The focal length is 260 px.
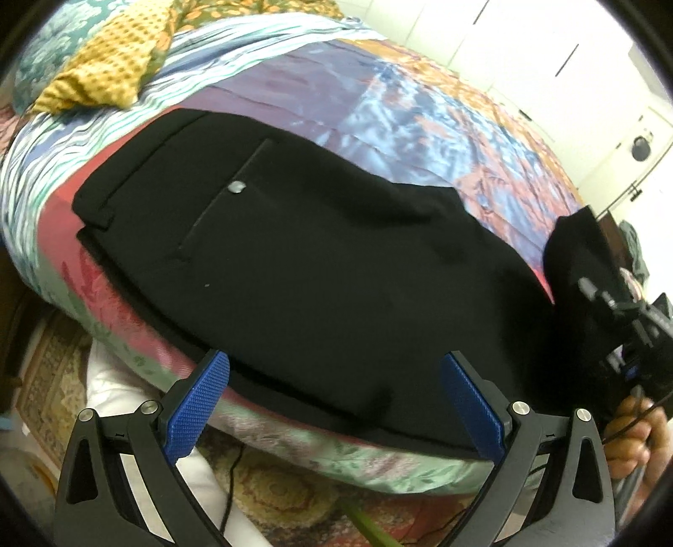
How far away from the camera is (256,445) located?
0.491 ft

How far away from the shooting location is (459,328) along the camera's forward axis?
181 millimetres

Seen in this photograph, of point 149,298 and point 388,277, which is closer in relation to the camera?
point 149,298

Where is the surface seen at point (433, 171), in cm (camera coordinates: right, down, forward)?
(13.7, -14.7, 31.6)

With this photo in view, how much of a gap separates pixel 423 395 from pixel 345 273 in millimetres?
97

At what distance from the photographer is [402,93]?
442 mm

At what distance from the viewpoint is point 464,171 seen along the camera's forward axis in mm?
351

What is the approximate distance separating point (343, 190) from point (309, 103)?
21.3 centimetres

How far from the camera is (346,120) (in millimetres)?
309

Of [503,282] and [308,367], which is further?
[503,282]

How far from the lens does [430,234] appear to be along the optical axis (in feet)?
0.727

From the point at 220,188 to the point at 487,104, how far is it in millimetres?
1205

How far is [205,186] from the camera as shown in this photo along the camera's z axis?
0.147 metres

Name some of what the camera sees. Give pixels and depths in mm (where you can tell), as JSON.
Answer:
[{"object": "yellow patterned cloth", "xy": [109, 72]}, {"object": "patterned rug", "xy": [274, 492], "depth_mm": 431}, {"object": "bed", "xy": [421, 126], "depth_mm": 377}]

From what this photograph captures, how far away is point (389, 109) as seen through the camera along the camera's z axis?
0.371 m

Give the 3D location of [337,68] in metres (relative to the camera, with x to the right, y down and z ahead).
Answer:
(0.008, -0.435, 0.409)

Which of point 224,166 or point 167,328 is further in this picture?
point 224,166

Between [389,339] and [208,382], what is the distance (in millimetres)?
112
